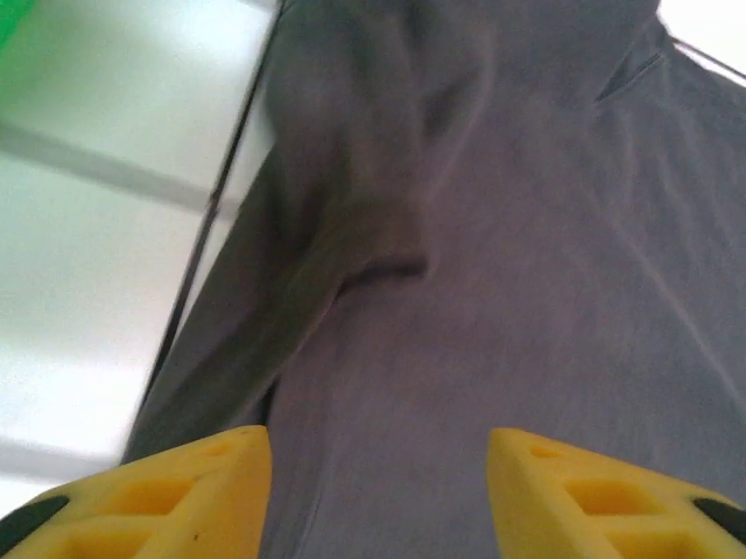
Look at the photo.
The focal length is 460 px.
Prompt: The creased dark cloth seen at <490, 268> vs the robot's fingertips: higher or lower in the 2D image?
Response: Higher

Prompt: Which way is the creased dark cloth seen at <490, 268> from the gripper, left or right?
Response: Right

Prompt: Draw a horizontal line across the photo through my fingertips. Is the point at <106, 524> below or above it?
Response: Below

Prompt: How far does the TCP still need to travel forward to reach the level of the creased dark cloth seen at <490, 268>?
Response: Approximately 123 mm

